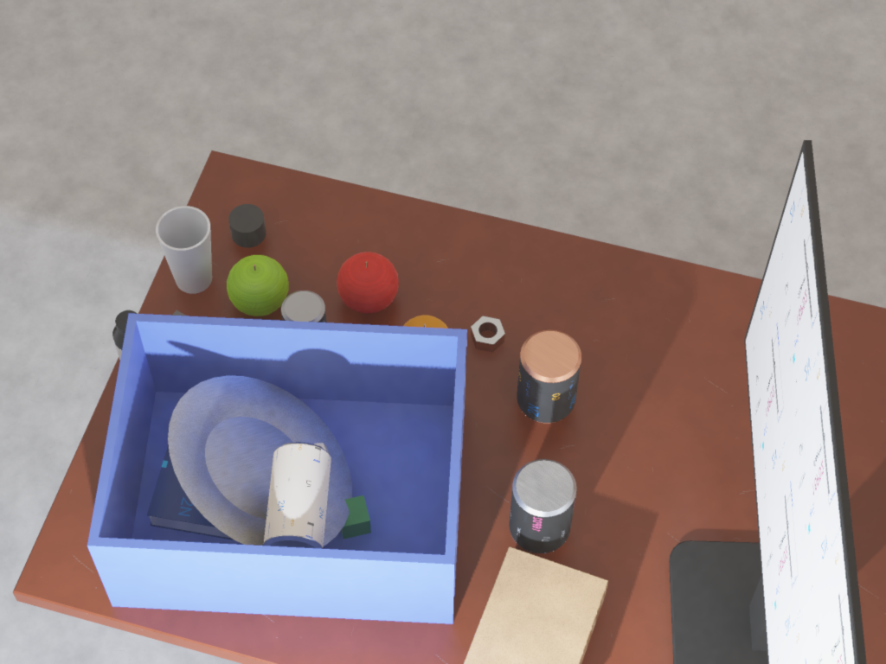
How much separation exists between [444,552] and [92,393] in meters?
1.053

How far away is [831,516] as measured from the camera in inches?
59.87

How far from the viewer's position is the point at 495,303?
2221 mm

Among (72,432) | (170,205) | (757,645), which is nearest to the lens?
(757,645)

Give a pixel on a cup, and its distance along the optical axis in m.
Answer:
(187, 247), 2.220 m

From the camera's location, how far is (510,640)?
1925 mm

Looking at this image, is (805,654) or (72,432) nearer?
(805,654)

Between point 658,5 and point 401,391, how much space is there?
4.954ft

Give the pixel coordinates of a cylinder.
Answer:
[247, 226]

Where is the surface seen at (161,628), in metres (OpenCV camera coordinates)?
(-0.328, 0.346, 1.982)

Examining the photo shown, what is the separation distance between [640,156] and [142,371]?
137.3cm

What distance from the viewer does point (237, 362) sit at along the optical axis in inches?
81.64

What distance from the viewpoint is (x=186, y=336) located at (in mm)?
2028

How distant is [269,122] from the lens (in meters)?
3.194

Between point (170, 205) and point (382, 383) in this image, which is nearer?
point (382, 383)

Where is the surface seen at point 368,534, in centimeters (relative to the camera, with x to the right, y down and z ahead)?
(-9.0, 24.4, 204.3)

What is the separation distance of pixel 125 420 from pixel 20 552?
0.862 m

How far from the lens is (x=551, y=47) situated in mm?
3294

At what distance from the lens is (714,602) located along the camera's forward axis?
1992 mm
